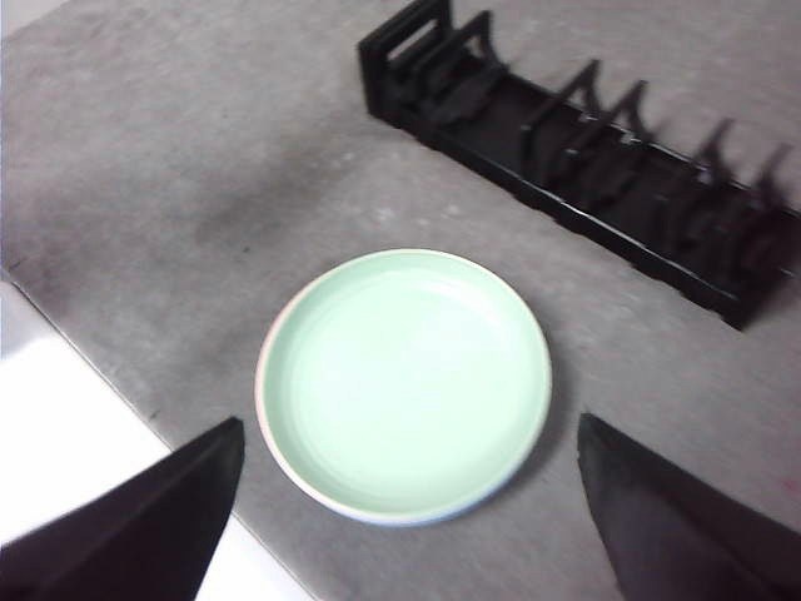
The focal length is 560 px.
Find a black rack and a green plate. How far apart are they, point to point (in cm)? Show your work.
Black rack: at (413, 90), depth ≈ 51.9 cm
Green plate: at (404, 369), depth ≈ 42.6 cm
Offset in the image plane ≈ 24.5 cm
Depth offset = 51.9 - 42.6 = 9.3 cm
Distance = √(offset in the image plane² + depth offset²) = √(24.5² + 9.3²) = 26.2 cm
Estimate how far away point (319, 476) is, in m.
0.38
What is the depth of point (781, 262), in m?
0.43
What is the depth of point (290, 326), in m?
0.42
